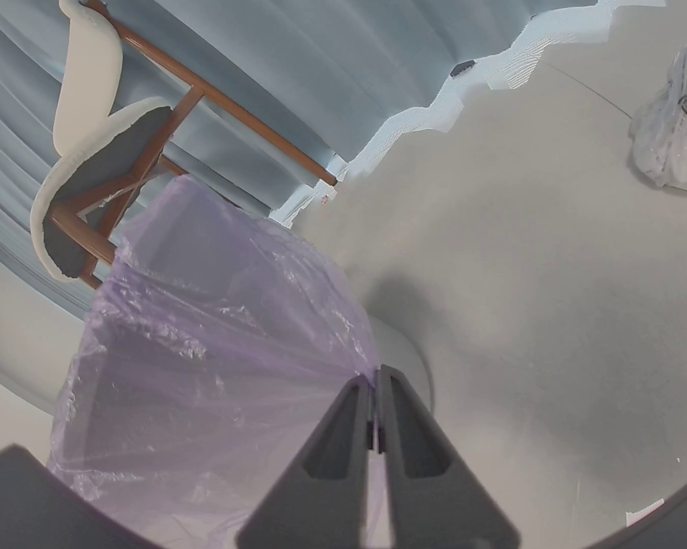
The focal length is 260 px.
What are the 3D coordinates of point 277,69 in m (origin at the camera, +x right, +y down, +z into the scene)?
(-0.140, -0.388, 0.416)

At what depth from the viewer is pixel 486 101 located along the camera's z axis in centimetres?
32.4

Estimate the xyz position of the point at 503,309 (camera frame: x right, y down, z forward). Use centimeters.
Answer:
(13.7, 3.3, 20.3)

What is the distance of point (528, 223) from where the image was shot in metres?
0.21

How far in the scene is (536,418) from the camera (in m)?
0.15

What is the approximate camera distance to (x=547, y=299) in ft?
0.57

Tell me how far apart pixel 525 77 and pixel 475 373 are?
424 mm

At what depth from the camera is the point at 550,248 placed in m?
0.18

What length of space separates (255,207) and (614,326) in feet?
2.85

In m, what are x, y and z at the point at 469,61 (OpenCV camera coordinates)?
(0.241, -0.421, 0.381)

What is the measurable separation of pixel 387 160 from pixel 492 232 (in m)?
0.30

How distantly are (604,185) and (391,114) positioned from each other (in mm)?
469

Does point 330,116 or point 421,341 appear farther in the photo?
point 330,116

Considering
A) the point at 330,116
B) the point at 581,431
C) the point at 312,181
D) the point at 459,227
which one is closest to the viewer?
the point at 581,431

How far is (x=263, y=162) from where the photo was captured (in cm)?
69.7

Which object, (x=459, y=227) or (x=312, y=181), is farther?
(x=312, y=181)

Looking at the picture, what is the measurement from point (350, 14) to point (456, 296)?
1.443 feet

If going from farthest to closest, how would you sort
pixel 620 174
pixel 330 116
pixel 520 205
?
1. pixel 330 116
2. pixel 520 205
3. pixel 620 174

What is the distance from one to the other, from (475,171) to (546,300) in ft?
0.64

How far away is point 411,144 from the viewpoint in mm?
437

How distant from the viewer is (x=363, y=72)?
419mm

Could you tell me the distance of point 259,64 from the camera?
15.81 inches

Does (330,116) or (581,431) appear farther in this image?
(330,116)
